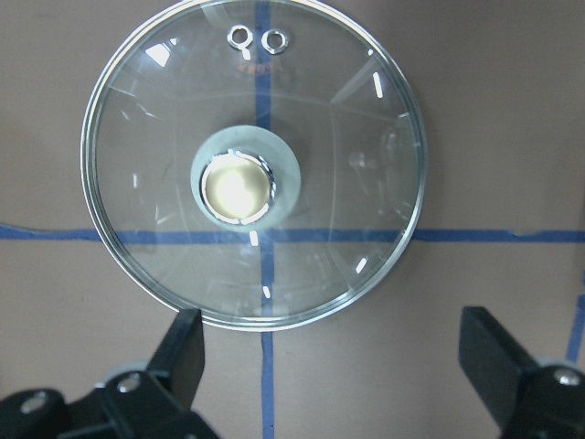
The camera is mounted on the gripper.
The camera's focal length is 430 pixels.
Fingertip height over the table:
6 in
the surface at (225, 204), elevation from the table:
3 in
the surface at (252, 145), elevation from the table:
2 in
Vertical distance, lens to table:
12 in
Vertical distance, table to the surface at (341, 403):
0 in
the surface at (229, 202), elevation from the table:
3 in
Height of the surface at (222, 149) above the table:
2 in
